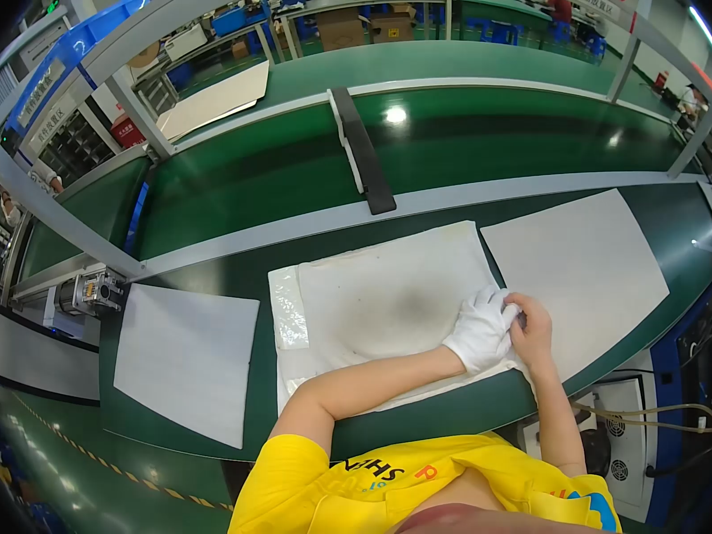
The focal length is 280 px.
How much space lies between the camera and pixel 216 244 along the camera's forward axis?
0.539 m

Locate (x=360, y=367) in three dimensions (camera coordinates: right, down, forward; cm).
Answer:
(0.6, 14.9, 38.9)

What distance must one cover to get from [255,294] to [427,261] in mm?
309

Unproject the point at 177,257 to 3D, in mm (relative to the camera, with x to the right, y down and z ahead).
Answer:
(-411, -21, 533)

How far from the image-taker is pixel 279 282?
1.476 feet

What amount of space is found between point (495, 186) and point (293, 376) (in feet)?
1.698

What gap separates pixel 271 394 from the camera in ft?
1.306

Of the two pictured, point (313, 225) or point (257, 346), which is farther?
point (313, 225)

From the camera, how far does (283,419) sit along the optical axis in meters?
0.300

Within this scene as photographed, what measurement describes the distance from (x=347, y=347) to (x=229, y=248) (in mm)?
315

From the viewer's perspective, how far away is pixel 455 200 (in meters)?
0.488

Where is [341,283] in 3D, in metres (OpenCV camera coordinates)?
(-0.024, 0.027, 0.451)

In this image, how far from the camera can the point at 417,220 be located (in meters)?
0.491

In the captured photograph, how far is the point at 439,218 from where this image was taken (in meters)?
0.482

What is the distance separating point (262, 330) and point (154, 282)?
31.0 centimetres

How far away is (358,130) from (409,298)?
40.0 centimetres

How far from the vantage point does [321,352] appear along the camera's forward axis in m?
0.416

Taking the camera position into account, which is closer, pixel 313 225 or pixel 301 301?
pixel 301 301

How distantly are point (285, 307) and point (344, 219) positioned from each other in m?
0.194

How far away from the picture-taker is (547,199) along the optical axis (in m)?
0.467
